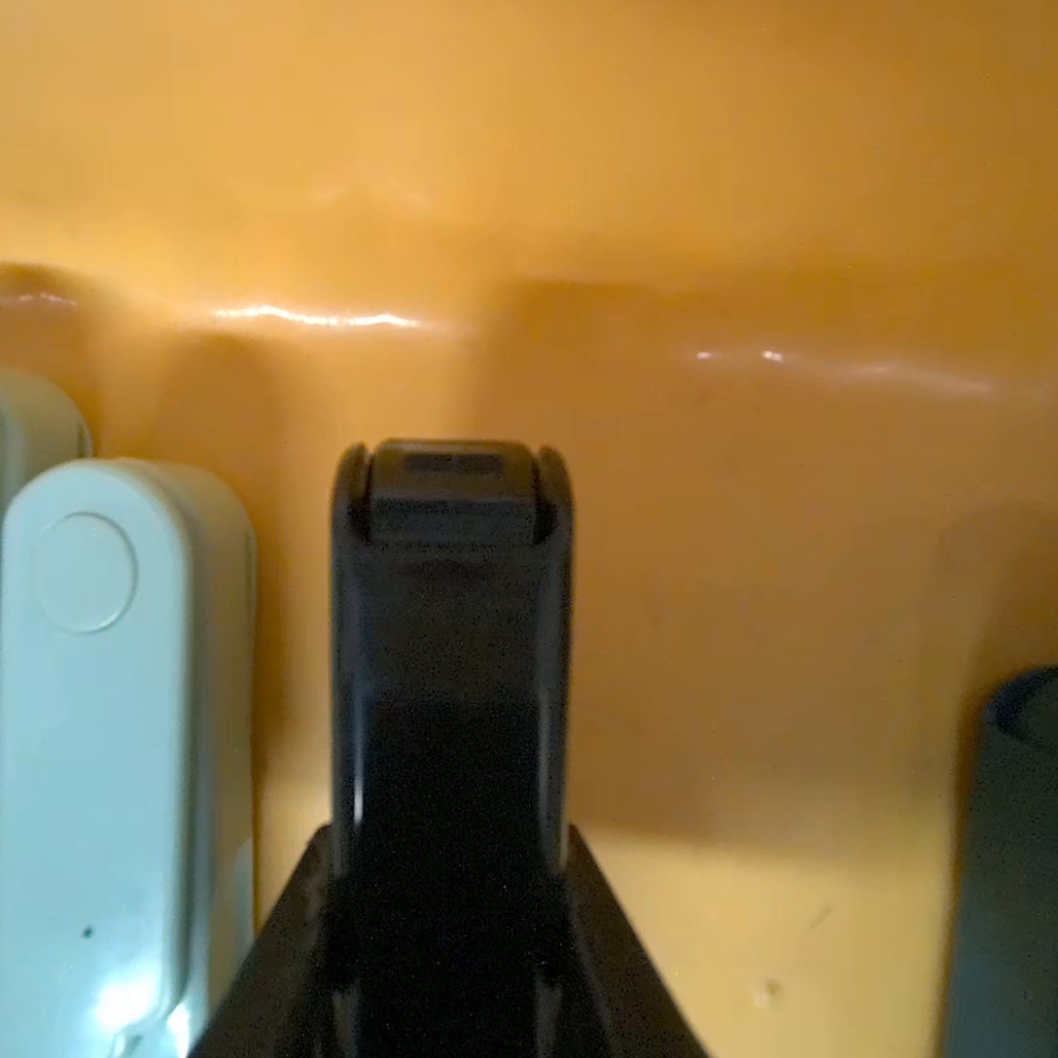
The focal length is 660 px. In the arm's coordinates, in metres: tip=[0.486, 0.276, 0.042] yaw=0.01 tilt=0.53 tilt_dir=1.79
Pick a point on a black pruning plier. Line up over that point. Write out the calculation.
Black pruning plier: pixel (446, 617)
Spot straight below the gripper: (450, 857)
Gap right in the picture ≈ 0.001 m
Gap up in the picture ≈ 0.036 m
Picture right, in the arm's axes = (cos(yaw), sin(yaw)) = (cos(0.01), sin(0.01)) = (1.000, 0.010)
Picture up, in the arm's axes = (-sin(yaw), cos(yaw)) = (-0.010, 1.000)
Move = gap right · picture right + gap up · picture up = 0.001 · (1.000, 0.010) + 0.036 · (-0.010, 1.000) = (0.001, 0.036) m
Target = tip + move = (0.486, 0.276) + (0.001, 0.036) = (0.487, 0.312) m
Length of the move = √(0.001² + 0.036²) = 0.036 m
Lined up to begin with (within 0.02 m)? 0.036 ≥ 0.02, so no
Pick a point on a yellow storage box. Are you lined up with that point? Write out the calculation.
Yellow storage box: pixel (528, 162)
Spot straight below the gripper: (450, 857)
Gap right in the picture ≈ 0.010 m
Gap up in the picture ≈ 0.100 m
Picture right, in the arm's axes = (cos(yaw), sin(yaw)) = (cos(0.01), sin(0.01)) = (1.000, 0.010)
Picture up, in the arm's axes = (-sin(yaw), cos(yaw)) = (-0.010, 1.000)
Move = gap right · picture right + gap up · picture up = 0.010 · (1.000, 0.010) + 0.100 · (-0.010, 1.000) = (0.009, 0.100) m
Target = tip + move = (0.486, 0.276) + (0.009, 0.100) = (0.495, 0.376) m
Length of the move = √(0.009² + 0.100²) = 0.100 m
Lined up (within 0.02 m)? 0.100 ≥ 0.02, so no
